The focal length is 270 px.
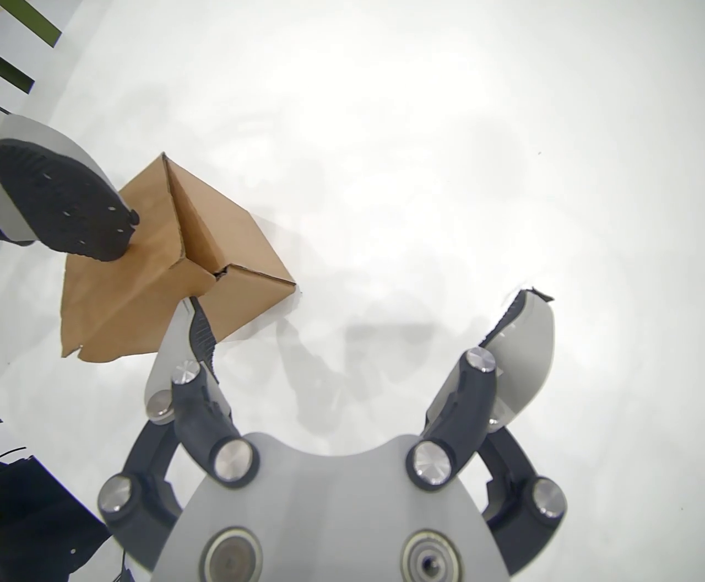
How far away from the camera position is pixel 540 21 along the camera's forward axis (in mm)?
176

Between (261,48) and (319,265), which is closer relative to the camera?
(319,265)

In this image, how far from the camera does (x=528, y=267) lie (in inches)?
6.29

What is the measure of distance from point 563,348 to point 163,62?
44.2 centimetres

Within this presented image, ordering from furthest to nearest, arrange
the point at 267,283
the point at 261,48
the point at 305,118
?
the point at 261,48 → the point at 305,118 → the point at 267,283

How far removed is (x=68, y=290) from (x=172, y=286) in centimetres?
6.8

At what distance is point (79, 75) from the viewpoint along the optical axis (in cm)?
30.3

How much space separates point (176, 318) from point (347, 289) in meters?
0.11

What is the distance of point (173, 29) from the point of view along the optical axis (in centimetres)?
26.9

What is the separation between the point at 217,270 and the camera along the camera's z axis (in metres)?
0.12

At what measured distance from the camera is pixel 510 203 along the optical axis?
6.58 inches

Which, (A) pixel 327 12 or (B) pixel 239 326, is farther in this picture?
(A) pixel 327 12

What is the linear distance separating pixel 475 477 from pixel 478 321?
96mm

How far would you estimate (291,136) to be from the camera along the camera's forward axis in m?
0.21

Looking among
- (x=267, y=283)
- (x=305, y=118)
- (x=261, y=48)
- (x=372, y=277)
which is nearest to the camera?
(x=267, y=283)

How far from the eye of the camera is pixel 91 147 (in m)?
0.27

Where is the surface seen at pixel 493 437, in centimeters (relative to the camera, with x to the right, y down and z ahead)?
(4.7, 4.7, 7.6)

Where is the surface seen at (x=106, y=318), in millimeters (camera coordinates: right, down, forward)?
(-99, 16, 109)

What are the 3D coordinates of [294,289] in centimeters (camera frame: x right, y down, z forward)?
(-3.3, 0.6, 19.1)

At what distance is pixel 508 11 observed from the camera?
0.18 meters

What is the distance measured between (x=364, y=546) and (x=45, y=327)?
37.6 cm

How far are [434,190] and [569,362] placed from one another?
13.8cm

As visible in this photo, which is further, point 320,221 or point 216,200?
point 320,221
